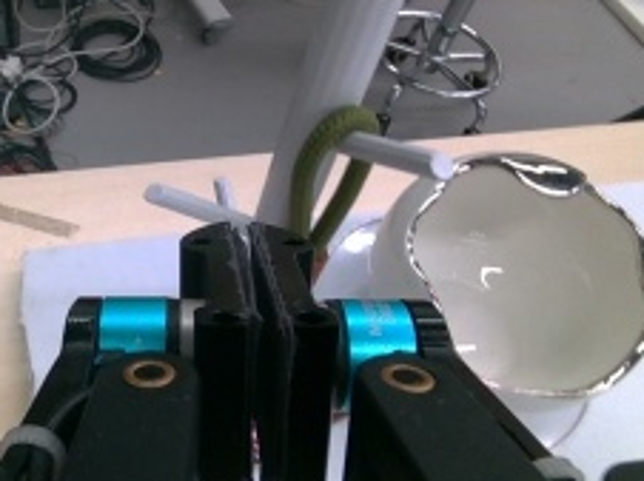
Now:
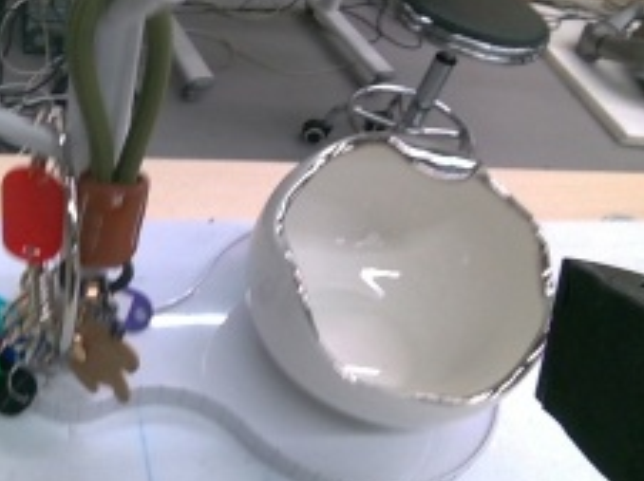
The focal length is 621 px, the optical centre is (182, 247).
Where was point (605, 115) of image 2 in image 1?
[632, 19]
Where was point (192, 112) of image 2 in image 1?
[213, 57]
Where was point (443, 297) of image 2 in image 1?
[542, 287]
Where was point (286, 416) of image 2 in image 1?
hidden
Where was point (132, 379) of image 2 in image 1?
hidden
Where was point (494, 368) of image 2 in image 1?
[602, 358]
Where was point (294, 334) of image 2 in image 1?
hidden
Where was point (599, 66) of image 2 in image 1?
out of view
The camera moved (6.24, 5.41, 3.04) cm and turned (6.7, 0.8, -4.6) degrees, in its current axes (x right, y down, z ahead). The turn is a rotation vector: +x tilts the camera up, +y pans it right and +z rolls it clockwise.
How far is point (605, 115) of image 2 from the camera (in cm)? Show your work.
Same point in image 1: (632, 19)
Lens distortion: small
Without the rotation = (632, 19) rotated by (-6.7, -0.8, 4.6) degrees = (618, 134)
Shift in y = 134 - 115 = 19 px
Pixels from centre = 134 - 247 = -113 px
Depth = (focal length · move down - pixels from centre · move ahead) / shift = (621 · 5.41 - (-113) · 3.04) / 19 = (3359.61 - (-343.52)) / 19 = 3703.13 / 19 = 194.9 cm
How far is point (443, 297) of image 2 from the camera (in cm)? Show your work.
Same point in image 1: (542, 287)
Lens distortion: small
Without the rotation = (542, 287) rotated by (-6.7, -0.8, 4.6) degrees = (529, 389)
Shift in y = 389 - 297 = 92 px
Pixels from centre = 389 - 247 = 142 px
Depth = (focal length · move down - pixels from centre · move ahead) / shift = (621 · 5.41 - 142 · 3.04) / 92 = (3359.61 - 431.68) / 92 = 2927.93 / 92 = 31.8 cm
